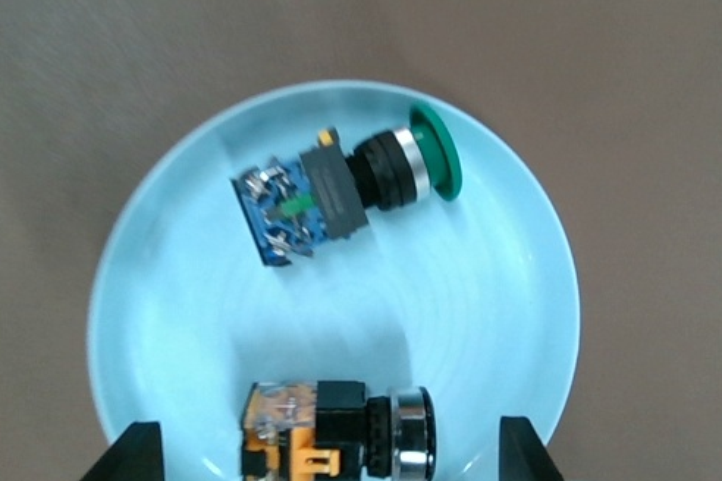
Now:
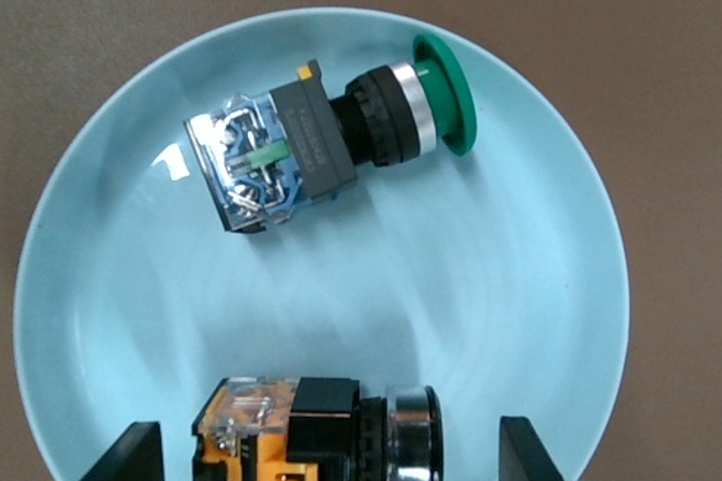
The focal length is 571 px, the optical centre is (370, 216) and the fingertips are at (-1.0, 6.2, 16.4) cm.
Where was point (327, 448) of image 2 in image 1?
[346, 437]
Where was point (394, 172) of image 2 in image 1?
[394, 214]
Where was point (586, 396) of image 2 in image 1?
[545, 392]
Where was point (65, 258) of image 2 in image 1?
[127, 287]
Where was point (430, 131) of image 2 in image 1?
[425, 182]
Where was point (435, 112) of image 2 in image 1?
[429, 167]
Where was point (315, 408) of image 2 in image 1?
[335, 406]
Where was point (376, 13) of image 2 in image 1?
[379, 86]
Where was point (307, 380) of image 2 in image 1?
[323, 383]
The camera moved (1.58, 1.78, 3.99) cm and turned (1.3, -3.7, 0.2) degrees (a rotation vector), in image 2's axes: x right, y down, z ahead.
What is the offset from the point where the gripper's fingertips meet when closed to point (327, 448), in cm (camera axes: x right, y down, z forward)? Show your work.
Match in image 1: (346, 437)
Lens distortion: small
With the camera's turn undone = (346, 437) rotated by (-1.3, 3.7, -0.2) degrees = (384, 452)
Parallax in x = 384 − 327 = 57 px
Pixels from centre = 384 − 370 = 14 px
Depth = (focal length × move right − pixels from centre × move ahead) ÷ parallax = (571 × 1.58 − 14 × 3.99) ÷ 57 = (902.18 − 55.86) ÷ 57 = 846.32 ÷ 57 = 14.8 cm
Right of the camera = (x − centre x) × depth ÷ focal length = (327 − 370) × 14.8 ÷ 571 = -1.1 cm
Down from the camera = (y − centre y) × depth ÷ focal length = (448 − 216) × 14.8 ÷ 571 = 6.0 cm
From the fingertips = (right, down, depth) − fingertips = (-1.1, 6.0, 14.8) − (-1.0, 6.2, 16.4) = (-0.1, -0.2, -1.6) cm
Is that point where the fingertips would close? yes
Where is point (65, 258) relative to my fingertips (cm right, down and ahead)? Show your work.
Match in image 1: (127, 287)
Lens distortion: small
With the camera's turn undone = (127, 287) rotated by (-1.3, 3.7, -0.2) degrees = (169, 299)
Parallax in x = 169 − 65 = 104 px
Pixels from centre = 169 − 370 = -201 px
Depth = (focal length × move right − pixels from centre × move ahead) ÷ parallax = (571 × 1.58 − (-201) × 3.99) ÷ 104 = (902.18 − (-801.99)) ÷ 104 = 1704.17 ÷ 104 = 16.4 cm
Right of the camera = (x − centre x) × depth ÷ focal length = (65 − 370) × 16.4 ÷ 571 = -8.8 cm
Down from the camera = (y − centre y) × depth ÷ focal length = (258 − 216) × 16.4 ÷ 571 = 1.2 cm
From the fingertips = (right, down, depth) − fingertips = (-8.8, 1.2, 16.4) − (-1.0, 6.2, 16.4) = (-7.8, -5.0, 0.0) cm
Is that point where the fingertips would close? no
